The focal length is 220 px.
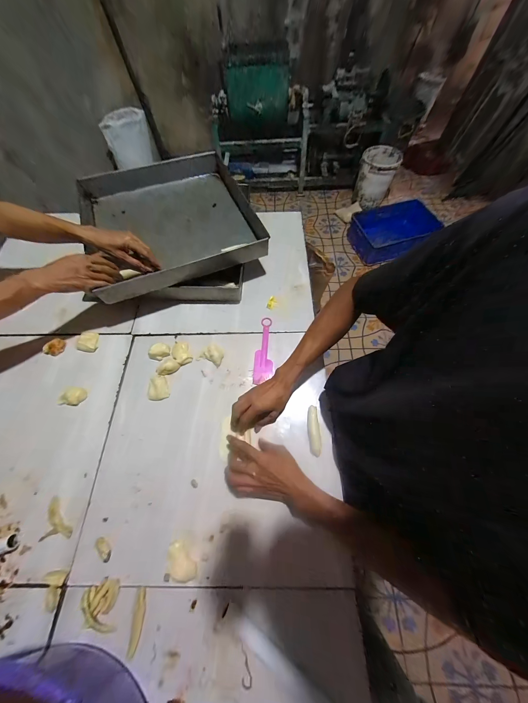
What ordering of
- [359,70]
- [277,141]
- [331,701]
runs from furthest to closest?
[277,141]
[359,70]
[331,701]

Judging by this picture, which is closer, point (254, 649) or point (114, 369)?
point (254, 649)

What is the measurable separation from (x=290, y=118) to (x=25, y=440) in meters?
2.858

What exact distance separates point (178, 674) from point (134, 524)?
0.702 ft

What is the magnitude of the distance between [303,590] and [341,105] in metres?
2.603

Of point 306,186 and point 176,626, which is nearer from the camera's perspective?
point 176,626

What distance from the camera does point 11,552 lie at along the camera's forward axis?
0.397m

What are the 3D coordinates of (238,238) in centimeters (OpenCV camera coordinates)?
(-10.3, -46.6, 91.3)

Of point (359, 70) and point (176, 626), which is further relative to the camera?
point (359, 70)

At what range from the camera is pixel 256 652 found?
0.336 meters

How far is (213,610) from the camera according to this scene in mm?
360

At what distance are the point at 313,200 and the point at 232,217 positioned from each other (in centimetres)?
184.6

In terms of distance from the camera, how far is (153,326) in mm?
605

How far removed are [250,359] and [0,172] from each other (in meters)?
1.569

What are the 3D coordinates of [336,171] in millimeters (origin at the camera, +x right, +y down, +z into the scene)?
(726, -1794, 2216)

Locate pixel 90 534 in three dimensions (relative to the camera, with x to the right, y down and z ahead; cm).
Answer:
(-32.1, 33.8, 41.0)

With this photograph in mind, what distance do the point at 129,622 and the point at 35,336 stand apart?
0.660m

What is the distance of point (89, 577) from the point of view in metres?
0.380

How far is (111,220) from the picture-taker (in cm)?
82.0

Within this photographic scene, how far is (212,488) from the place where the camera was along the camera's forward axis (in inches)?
17.19

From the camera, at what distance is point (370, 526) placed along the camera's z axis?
0.339 m

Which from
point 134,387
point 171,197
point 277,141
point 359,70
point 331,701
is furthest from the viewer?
point 277,141

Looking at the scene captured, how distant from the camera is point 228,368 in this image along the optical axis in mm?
546
